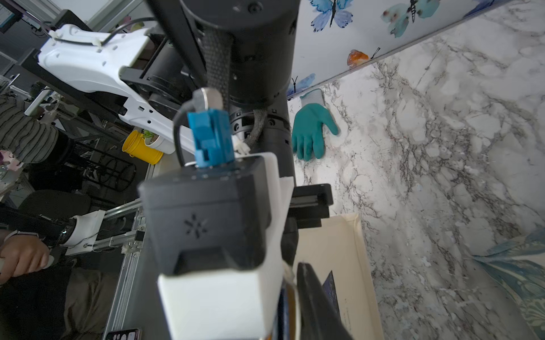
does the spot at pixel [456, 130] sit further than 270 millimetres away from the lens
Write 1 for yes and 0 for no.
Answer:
1
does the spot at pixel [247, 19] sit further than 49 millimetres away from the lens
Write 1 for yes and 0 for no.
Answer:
1
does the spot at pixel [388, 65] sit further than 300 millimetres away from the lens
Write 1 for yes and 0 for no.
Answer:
1
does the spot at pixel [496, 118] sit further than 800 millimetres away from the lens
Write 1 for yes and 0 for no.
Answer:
0
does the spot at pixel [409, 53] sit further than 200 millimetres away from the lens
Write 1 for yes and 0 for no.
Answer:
1
